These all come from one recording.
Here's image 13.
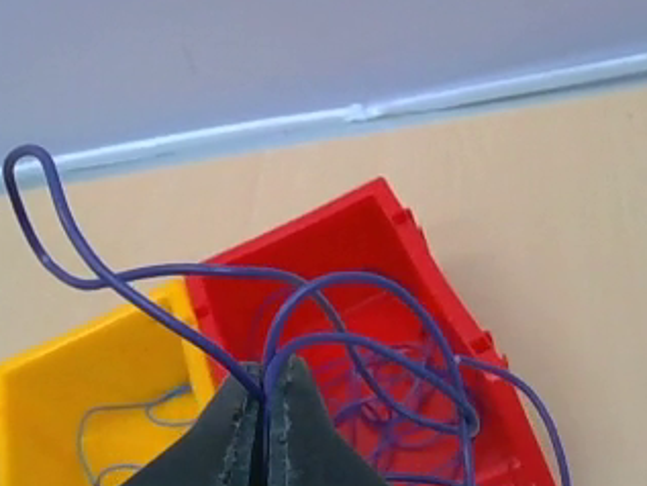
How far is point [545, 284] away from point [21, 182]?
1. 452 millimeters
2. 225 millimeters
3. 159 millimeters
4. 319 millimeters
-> 1.
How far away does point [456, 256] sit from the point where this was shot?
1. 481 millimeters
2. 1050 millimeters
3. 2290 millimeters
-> 1.
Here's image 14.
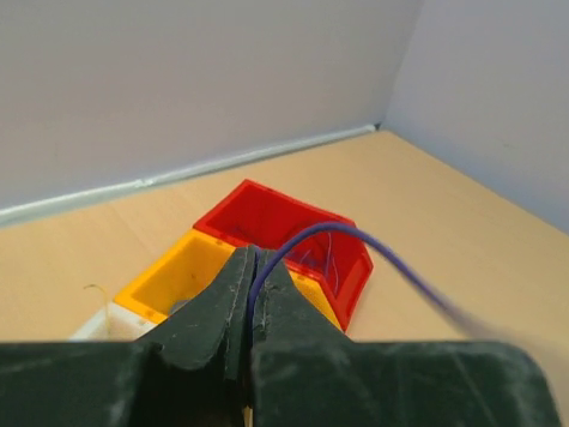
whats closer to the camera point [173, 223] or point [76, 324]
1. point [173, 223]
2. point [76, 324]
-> 2.
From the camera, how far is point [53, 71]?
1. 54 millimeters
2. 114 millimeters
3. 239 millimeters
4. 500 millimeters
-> 4.
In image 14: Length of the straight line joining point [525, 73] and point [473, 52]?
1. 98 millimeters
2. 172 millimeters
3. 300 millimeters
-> 1.
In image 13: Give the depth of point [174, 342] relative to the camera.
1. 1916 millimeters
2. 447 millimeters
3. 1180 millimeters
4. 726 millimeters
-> 2.
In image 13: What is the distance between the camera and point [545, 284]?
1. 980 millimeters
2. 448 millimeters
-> 2.
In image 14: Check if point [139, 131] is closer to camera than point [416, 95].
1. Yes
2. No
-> 1.
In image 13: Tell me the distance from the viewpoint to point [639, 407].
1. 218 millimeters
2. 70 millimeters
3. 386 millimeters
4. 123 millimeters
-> 3.
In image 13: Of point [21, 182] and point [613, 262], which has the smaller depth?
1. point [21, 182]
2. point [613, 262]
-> 2.
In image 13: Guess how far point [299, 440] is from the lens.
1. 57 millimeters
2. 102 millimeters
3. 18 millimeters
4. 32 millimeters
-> 2.
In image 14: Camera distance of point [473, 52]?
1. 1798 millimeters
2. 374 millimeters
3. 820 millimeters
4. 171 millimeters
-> 3.
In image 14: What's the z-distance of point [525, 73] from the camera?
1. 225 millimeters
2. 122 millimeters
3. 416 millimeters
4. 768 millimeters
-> 4.
